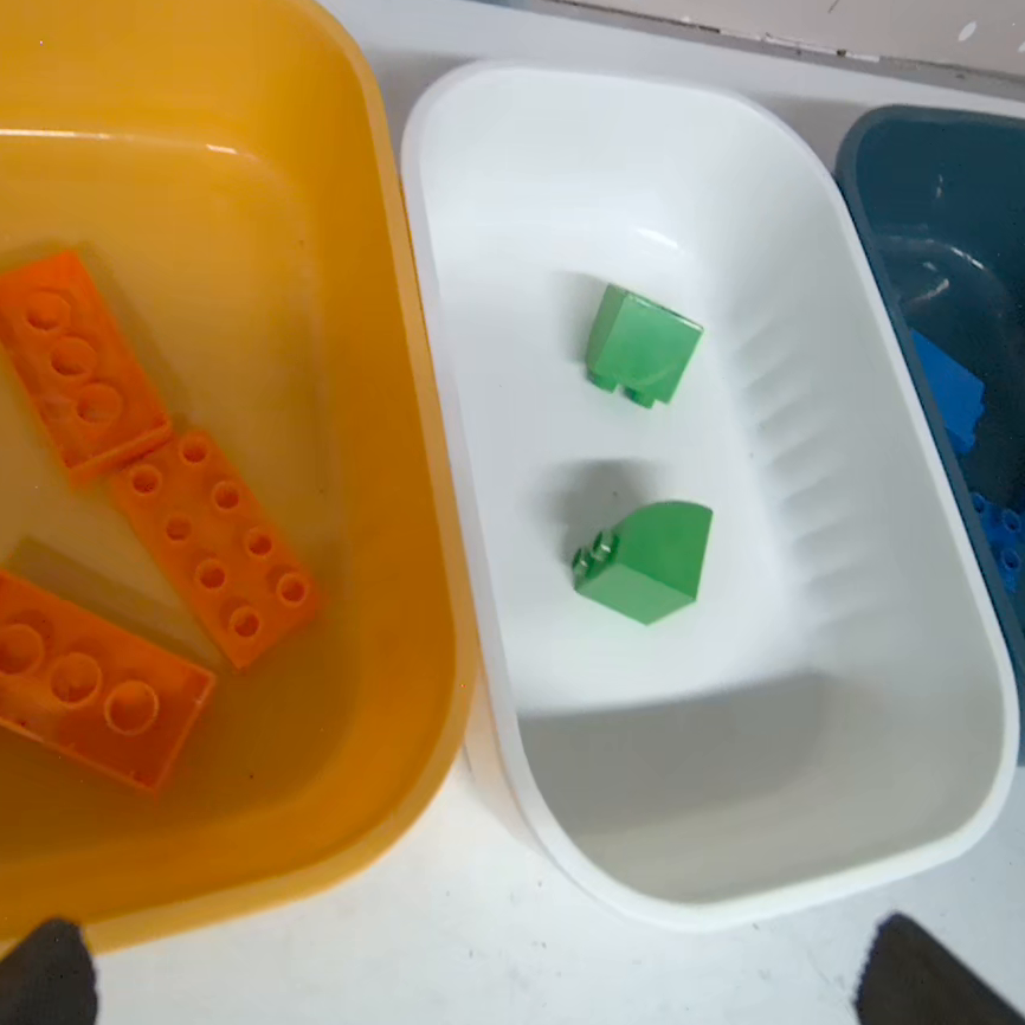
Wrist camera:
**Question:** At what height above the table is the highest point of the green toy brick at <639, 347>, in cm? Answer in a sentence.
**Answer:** It reaches 3.3 cm.

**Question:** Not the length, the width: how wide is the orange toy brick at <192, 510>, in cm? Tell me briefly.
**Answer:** Best guess: 3.1 cm.

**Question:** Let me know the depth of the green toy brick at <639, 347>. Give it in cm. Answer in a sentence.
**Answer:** It's roughly 28.8 cm from the lens.

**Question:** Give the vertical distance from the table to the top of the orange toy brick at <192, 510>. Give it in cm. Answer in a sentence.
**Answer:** It reaches 1.8 cm.

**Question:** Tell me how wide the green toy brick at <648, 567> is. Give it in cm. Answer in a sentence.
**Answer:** It's about 3.7 cm across.

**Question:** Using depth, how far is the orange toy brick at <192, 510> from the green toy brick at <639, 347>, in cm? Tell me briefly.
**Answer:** ~16.1 cm

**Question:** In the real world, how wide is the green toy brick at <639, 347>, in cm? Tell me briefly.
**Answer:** 3.6 cm wide.

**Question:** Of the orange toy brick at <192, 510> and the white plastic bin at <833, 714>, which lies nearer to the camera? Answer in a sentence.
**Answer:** It looks like the orange toy brick is nearer.

